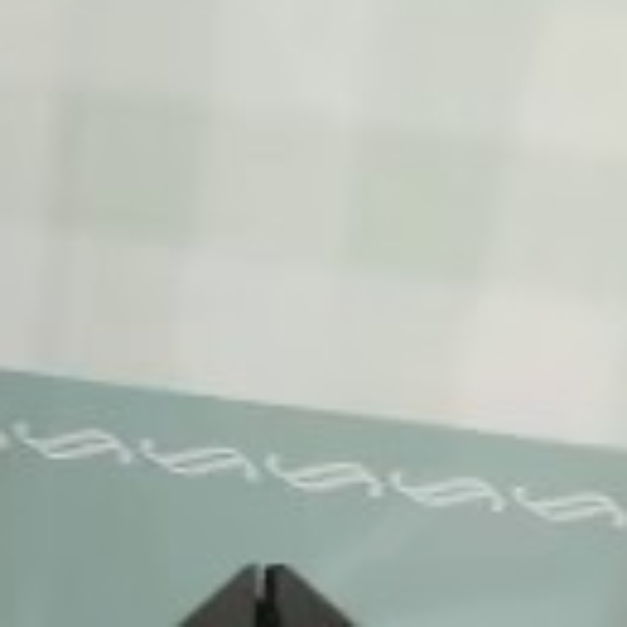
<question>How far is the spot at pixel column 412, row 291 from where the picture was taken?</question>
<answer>31.1 centimetres.</answer>
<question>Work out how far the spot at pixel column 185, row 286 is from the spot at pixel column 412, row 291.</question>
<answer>6.3 centimetres.</answer>
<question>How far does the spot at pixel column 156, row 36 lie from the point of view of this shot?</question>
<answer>29.8 centimetres.</answer>
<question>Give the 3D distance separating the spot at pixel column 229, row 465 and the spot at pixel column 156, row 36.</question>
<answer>12.0 centimetres.</answer>
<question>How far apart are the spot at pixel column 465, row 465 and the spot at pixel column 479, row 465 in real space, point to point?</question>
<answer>0.4 centimetres.</answer>
